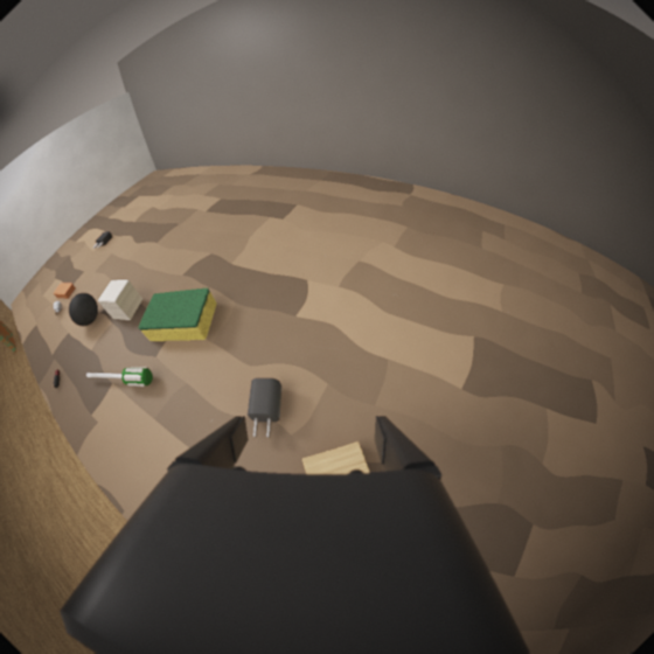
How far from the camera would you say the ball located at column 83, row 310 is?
That's 319 mm.
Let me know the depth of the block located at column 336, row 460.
Roughly 214 mm.
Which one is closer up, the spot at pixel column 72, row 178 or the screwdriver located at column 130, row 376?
That's the screwdriver located at column 130, row 376.
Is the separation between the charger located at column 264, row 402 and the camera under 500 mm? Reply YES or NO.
YES.
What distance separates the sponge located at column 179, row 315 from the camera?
Around 302 mm.
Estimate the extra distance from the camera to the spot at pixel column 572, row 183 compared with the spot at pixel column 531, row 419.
Roughly 106 mm.
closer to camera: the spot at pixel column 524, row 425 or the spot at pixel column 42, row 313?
Should be the spot at pixel column 524, row 425.
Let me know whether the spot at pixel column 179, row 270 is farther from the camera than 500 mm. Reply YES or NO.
NO.
